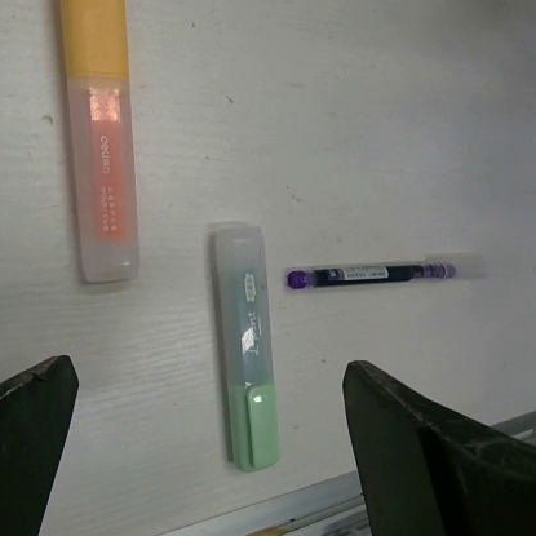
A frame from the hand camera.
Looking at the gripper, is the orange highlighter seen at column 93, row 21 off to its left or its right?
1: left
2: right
1
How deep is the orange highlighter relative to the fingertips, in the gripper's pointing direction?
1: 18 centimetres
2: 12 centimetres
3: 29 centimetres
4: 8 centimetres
2
